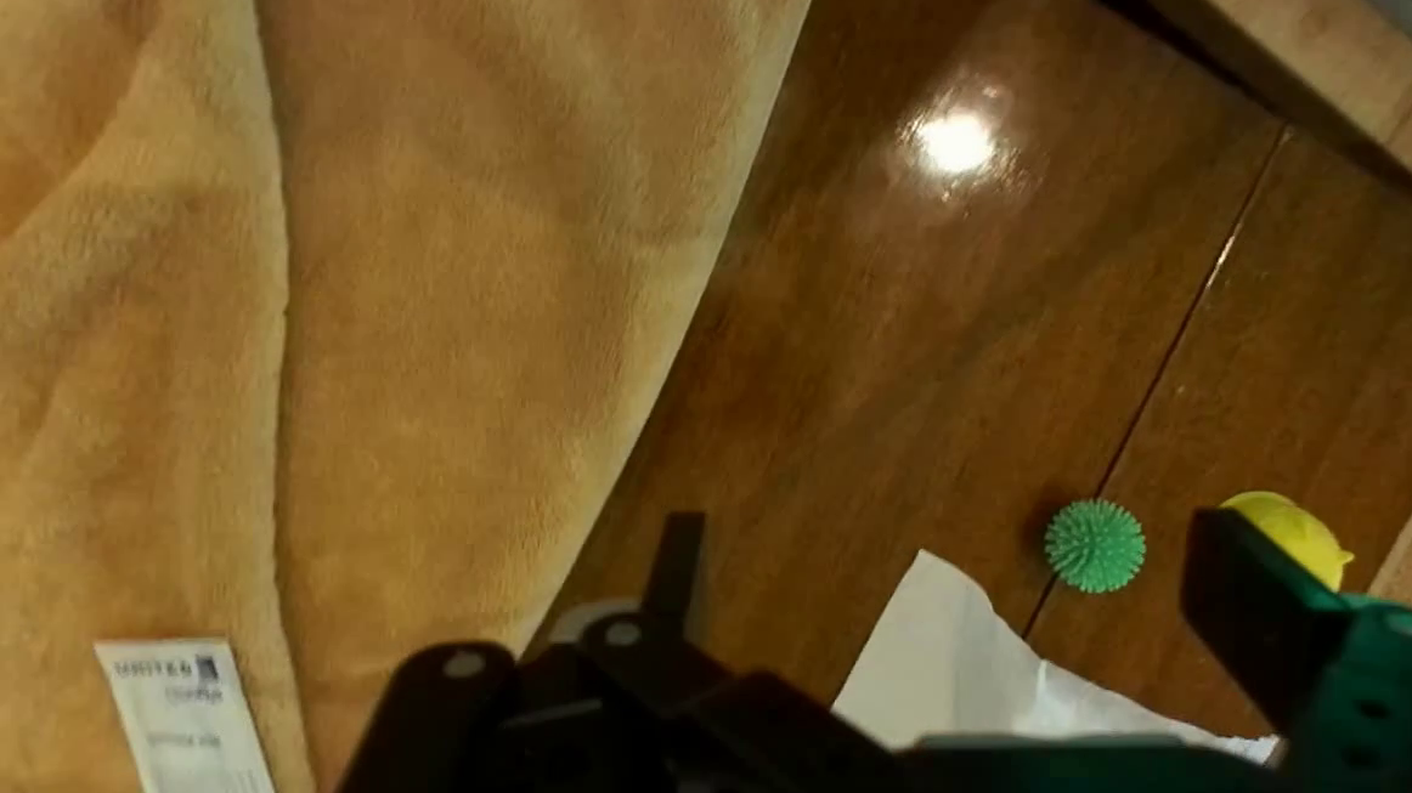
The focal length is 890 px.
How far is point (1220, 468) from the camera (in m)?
0.39
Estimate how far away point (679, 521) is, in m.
0.15
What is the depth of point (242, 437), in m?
0.32
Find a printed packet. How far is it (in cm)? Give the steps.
Pixel: (187, 740)
Endpoints: (133, 760), (253, 723)
Apparent size = √((253 − 133)² + (760 − 723)²) = 126 px
Physical size ≈ 4.7 cm
Depth = focal length × physical size / apparent size = 890 × 4.7 / 126 = 33.2 cm
